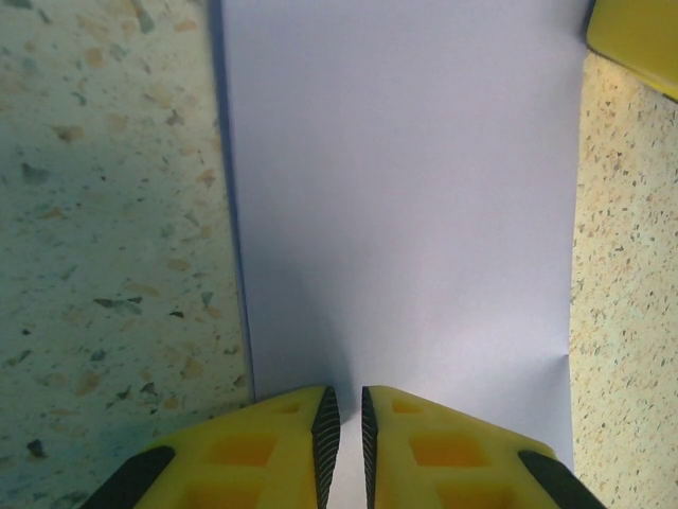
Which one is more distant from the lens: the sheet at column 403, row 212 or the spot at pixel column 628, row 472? the spot at pixel column 628, row 472
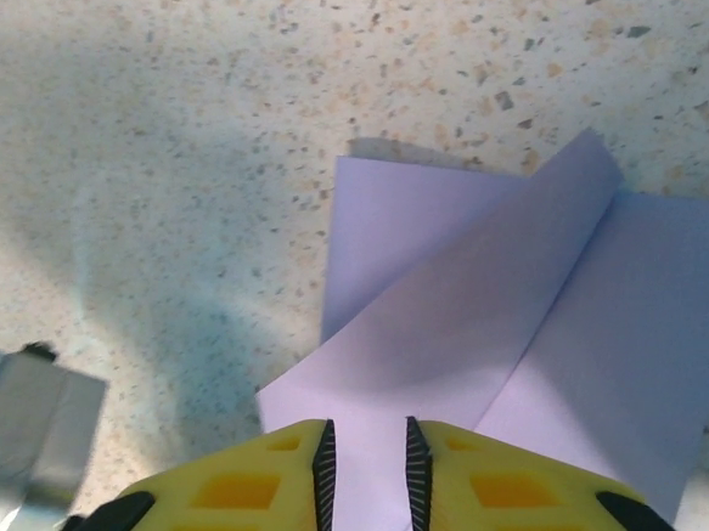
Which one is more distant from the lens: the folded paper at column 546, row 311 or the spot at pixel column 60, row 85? the spot at pixel column 60, row 85
